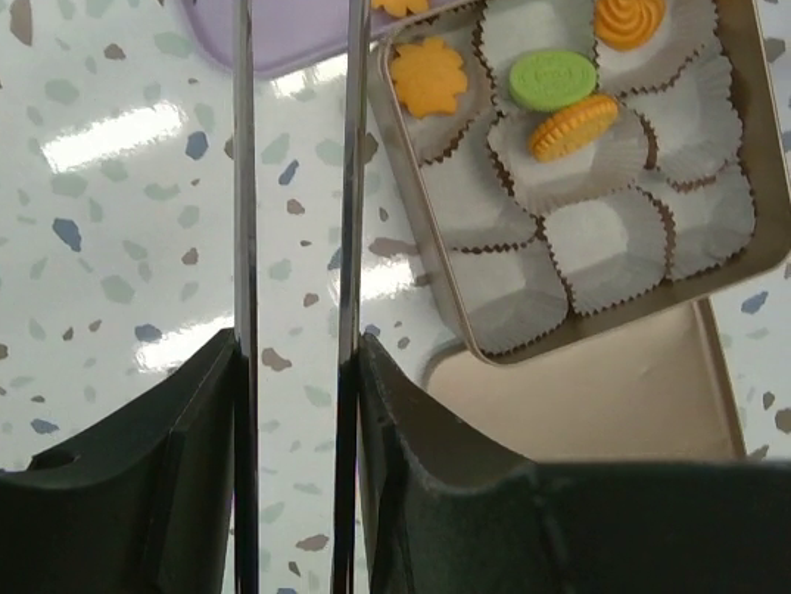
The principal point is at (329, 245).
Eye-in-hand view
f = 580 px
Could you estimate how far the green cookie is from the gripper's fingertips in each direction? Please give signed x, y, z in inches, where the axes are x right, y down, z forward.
(4.9, -4.4, 6.0)
